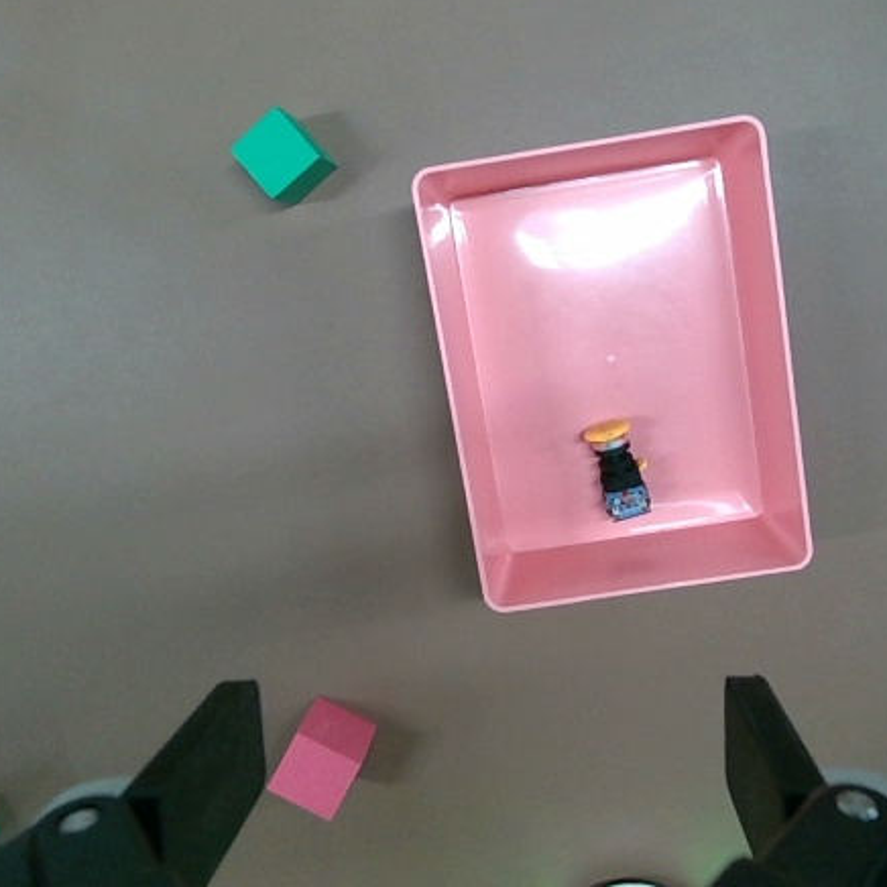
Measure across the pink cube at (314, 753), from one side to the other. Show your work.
Actual span: about 5.8 cm
Edges: (291, 741), (354, 774)
Span in pixels = sqrt((354 - 291)^2 + (774 - 741)^2) = 71 px
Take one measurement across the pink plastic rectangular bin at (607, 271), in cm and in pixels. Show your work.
Actual span: about 32.5 cm
Edges: (585, 144), (655, 588)
Span in pixels = sqrt((655 - 585)^2 + (588 - 144)^2) = 449 px
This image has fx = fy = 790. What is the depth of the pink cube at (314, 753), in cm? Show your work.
Depth = focal length * actual span / span in pixels = 790 * 5.8 / 71 = 64.5 cm
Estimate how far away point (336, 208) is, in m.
0.636
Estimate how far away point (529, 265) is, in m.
0.638
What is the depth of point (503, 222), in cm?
63.3
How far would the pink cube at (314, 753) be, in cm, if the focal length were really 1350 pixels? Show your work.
Depth = focal length * actual span / span in pixels = 1350 * 5.8 / 71 = 110.3 cm
